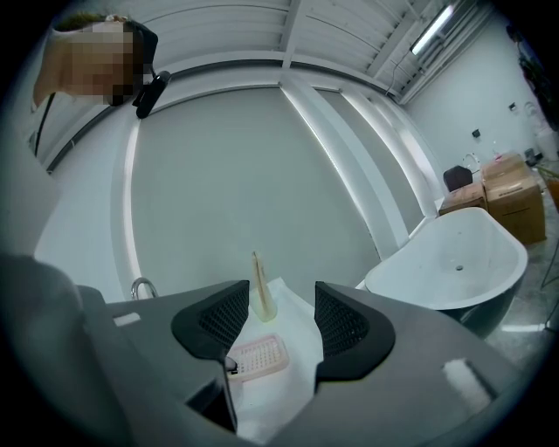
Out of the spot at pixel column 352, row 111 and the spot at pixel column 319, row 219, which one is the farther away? The spot at pixel column 352, row 111.
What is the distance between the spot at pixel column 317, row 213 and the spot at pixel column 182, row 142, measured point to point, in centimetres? Approximately 111 centimeters.
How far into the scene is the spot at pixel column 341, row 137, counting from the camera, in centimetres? Approximately 87 centimeters.
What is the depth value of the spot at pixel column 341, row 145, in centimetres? Approximately 89 centimeters.
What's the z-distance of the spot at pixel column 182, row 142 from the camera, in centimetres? Approximately 76 centimeters.
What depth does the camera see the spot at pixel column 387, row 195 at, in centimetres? Approximately 82 centimeters.
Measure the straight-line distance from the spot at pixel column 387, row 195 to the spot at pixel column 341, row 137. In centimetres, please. Approximately 57 centimeters.
